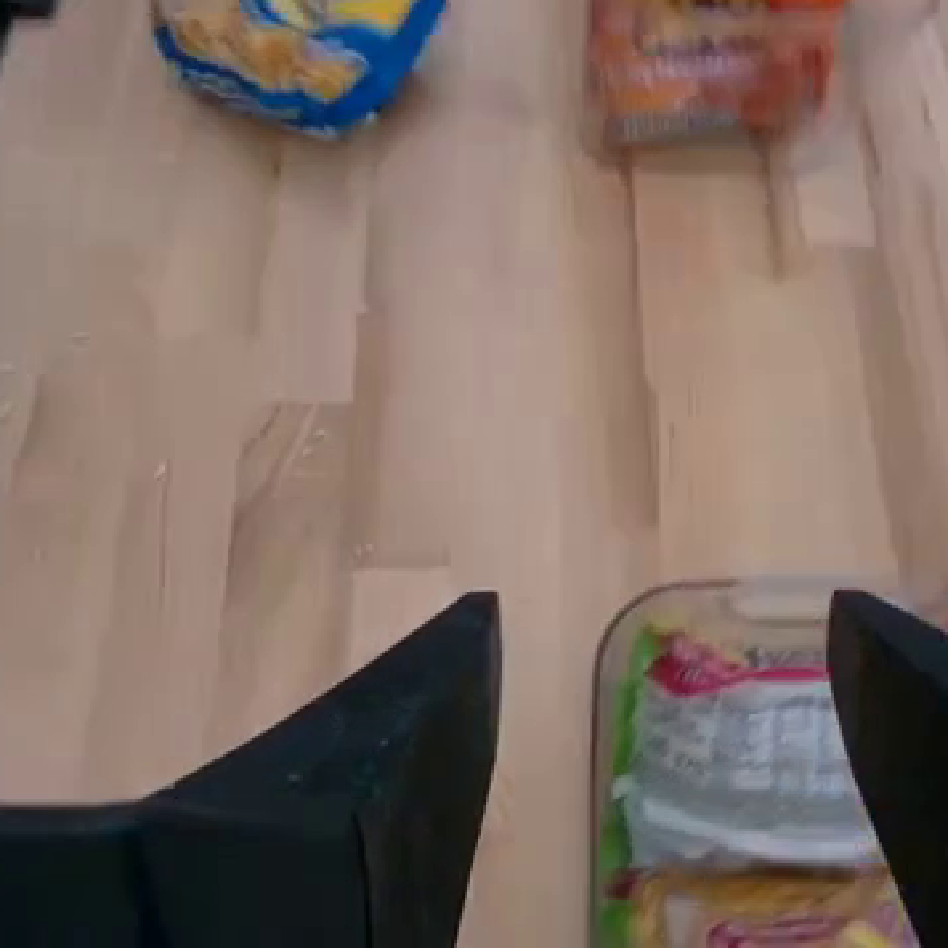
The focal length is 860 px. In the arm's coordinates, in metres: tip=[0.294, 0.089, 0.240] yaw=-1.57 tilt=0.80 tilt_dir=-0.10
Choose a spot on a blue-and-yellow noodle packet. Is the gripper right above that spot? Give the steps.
Blue-and-yellow noodle packet: pixel (301, 57)
Spot straight below the gripper: (556, 794)
Offset right in the picture ≈ -0.140 m
Offset up in the picture ≈ 0.343 m
Picture right, in the arm's axes = (cos(yaw), sin(yaw)) = (cos(-1.57), sin(-1.57)) = (0.001, -1.000)
Picture up, in the arm's axes = (-sin(yaw), cos(yaw)) = (1.000, 0.001)
Move = offset right × picture right + offset up × picture up = -0.140 × (0.001, -1.000) + 0.343 × (1.000, 0.001) = (0.343, 0.140) m
Goal = tip + move = (0.294, 0.089) + (0.343, 0.140) = (0.637, 0.229) m
Length of the move = √(0.343² + 0.140²) = 0.370 m
Lined up (within 0.02 m)? 0.370 ≥ 0.02, so no
